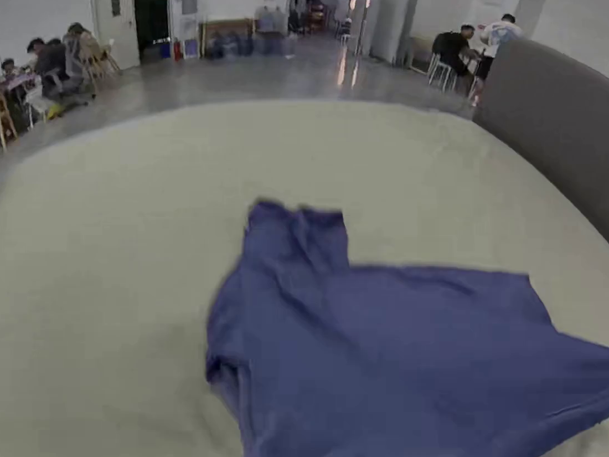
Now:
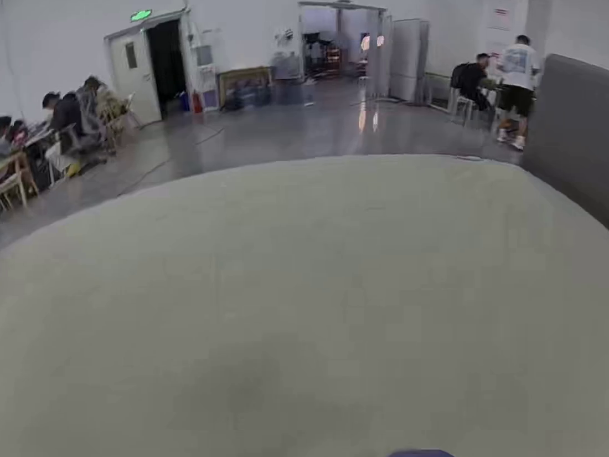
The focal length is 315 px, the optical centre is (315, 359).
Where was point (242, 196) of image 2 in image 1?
[243, 121]
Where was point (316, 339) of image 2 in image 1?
[301, 196]
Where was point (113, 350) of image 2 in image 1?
[155, 202]
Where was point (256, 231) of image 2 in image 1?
[256, 142]
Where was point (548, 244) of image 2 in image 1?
[478, 171]
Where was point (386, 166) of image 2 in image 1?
[356, 110]
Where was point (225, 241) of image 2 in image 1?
[233, 146]
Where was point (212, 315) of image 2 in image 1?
[230, 183]
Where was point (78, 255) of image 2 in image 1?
[106, 156]
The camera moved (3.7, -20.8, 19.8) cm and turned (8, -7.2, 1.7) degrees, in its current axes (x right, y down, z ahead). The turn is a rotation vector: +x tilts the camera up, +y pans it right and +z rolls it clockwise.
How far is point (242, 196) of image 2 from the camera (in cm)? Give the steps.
Match in image 1: (243, 121)
Lens distortion: too large to triangulate
Estimated depth ≈ 65.9 cm
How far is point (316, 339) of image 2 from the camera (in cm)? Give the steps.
Match in image 1: (301, 196)
Lens distortion: too large to triangulate
Estimated depth ≈ 39.2 cm
